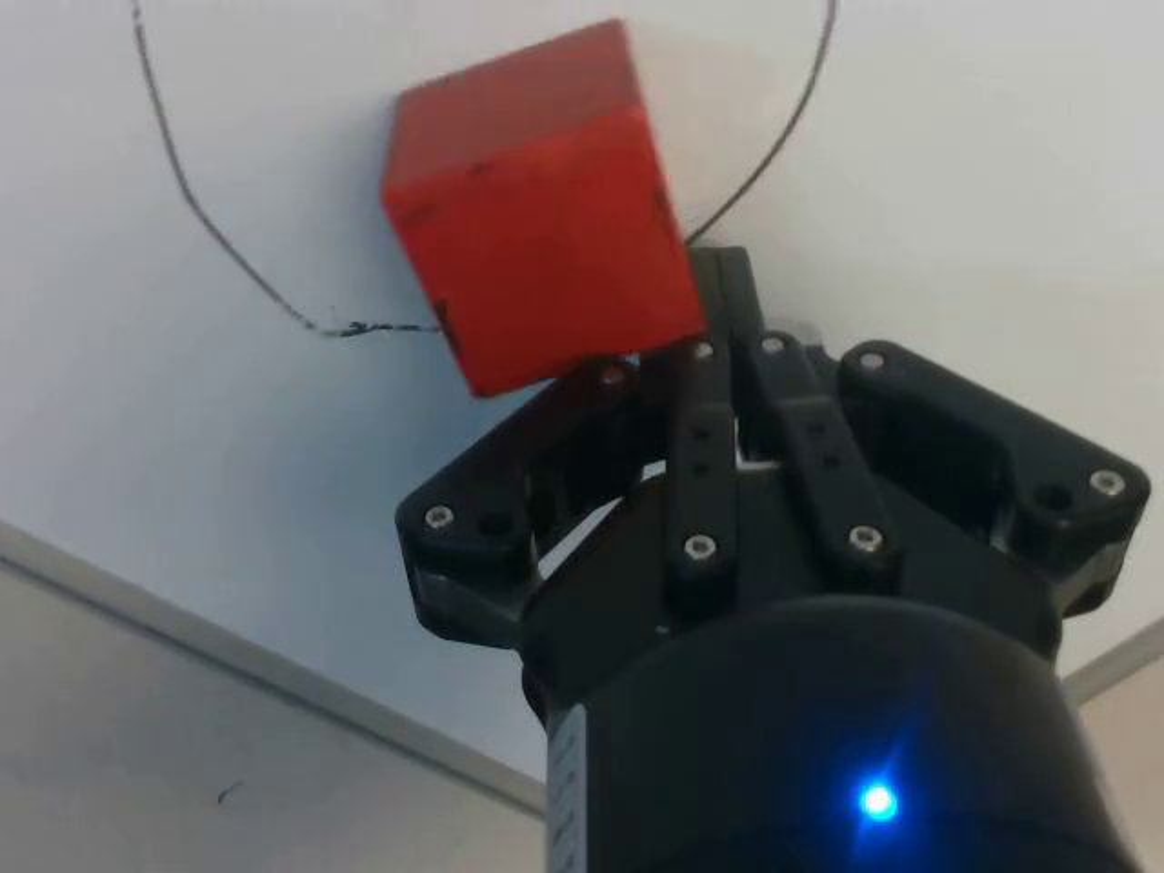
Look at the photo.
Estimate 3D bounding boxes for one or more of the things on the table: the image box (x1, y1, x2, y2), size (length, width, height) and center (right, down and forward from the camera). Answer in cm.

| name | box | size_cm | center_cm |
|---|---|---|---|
| red cube | [382, 22, 706, 396] | [4.6, 4.1, 7.2] | [-0.7, -5.1, 21.9] |

